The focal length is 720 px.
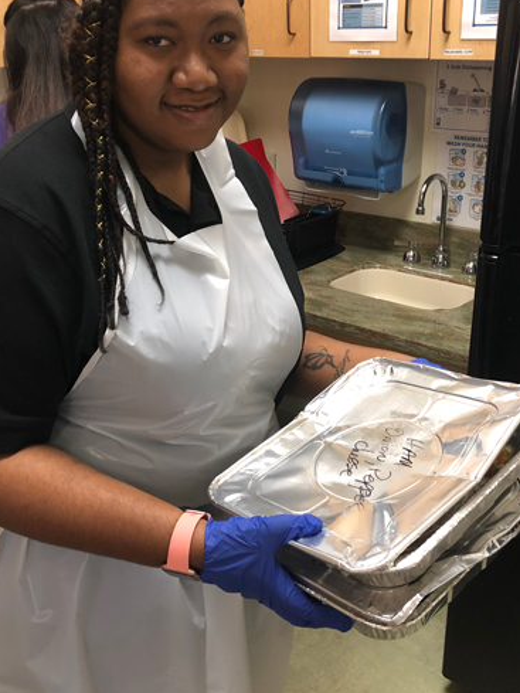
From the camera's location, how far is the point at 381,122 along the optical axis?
2.12 metres

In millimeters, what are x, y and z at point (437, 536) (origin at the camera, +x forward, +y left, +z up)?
(725, -176, -189)

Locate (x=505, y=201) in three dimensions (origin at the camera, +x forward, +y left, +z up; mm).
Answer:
(1303, -443, 261)

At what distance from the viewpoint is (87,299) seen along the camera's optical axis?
32.0 inches

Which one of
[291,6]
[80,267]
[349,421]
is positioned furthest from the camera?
[291,6]

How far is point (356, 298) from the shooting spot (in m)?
2.04

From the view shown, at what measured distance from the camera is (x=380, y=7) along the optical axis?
6.09 feet

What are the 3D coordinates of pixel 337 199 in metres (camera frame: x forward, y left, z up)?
(2.58, -0.28, 0.53)

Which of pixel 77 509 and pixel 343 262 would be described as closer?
pixel 77 509

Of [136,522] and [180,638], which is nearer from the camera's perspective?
[136,522]

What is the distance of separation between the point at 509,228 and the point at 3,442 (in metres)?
0.96

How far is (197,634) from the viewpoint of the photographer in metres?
1.03

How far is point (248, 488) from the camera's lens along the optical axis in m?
0.88

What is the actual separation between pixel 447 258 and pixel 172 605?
161 centimetres

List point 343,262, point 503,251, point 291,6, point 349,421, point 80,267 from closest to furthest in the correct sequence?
point 80,267 → point 349,421 → point 503,251 → point 291,6 → point 343,262

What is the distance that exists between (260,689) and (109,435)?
567 millimetres

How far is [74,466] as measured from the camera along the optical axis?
84cm

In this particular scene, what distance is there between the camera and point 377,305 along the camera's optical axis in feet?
6.49

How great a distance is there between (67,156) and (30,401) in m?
0.28

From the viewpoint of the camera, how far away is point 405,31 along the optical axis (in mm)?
1834

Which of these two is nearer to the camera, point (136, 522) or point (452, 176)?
point (136, 522)

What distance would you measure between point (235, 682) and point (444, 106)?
1.80 meters

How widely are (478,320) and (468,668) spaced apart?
86 cm
